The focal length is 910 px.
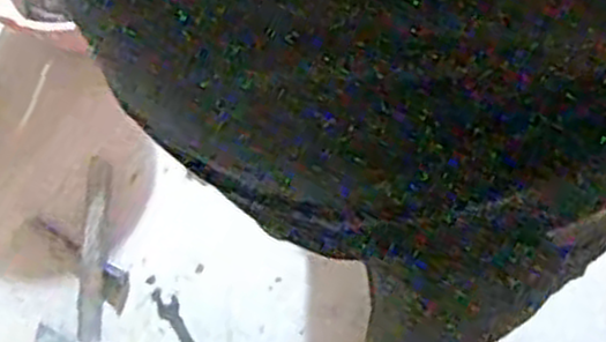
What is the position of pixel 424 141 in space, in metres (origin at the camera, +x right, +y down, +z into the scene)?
(0.058, -0.014, 0.435)

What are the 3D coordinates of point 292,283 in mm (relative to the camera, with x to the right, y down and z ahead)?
(-16, 170, 1385)

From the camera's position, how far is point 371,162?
0.45 meters

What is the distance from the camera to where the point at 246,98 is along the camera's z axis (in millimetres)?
447

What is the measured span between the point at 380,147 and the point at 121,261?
3.373 ft

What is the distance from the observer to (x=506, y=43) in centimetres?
41.1

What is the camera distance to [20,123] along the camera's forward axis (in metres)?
1.46

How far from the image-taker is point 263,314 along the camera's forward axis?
1372 mm

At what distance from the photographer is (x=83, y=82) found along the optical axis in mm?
1496

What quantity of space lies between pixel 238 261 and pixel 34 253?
0.31m

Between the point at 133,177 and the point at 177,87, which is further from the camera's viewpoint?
the point at 133,177

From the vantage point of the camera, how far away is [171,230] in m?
1.42

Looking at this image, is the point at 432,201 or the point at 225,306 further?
the point at 225,306

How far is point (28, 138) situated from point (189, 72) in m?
1.09

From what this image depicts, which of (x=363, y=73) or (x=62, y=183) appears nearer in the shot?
(x=363, y=73)

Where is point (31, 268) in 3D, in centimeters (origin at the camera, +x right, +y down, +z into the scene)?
(-41.3, 14.9, 140.1)

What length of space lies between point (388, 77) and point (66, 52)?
115.3 centimetres

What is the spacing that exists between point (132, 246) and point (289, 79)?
3.337 ft

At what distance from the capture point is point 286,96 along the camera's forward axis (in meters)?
0.45

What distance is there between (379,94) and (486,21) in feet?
0.20

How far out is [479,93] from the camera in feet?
1.38
